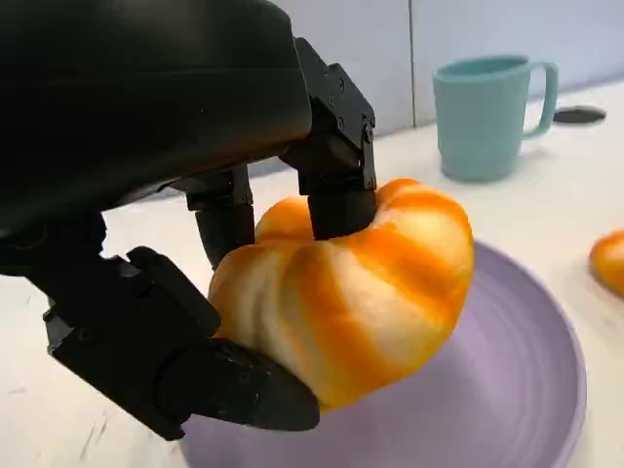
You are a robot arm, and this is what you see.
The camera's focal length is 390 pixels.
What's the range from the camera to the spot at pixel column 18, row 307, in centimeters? approximately 32.5 centimeters
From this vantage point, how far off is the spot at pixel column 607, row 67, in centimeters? approximately 50.5 centimeters
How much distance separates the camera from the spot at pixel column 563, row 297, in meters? approximately 0.227 meters
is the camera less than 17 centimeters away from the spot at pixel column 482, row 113 nope
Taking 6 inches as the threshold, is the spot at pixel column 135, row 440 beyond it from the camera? yep
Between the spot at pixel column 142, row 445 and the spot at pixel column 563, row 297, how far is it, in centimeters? approximately 24.9 centimeters
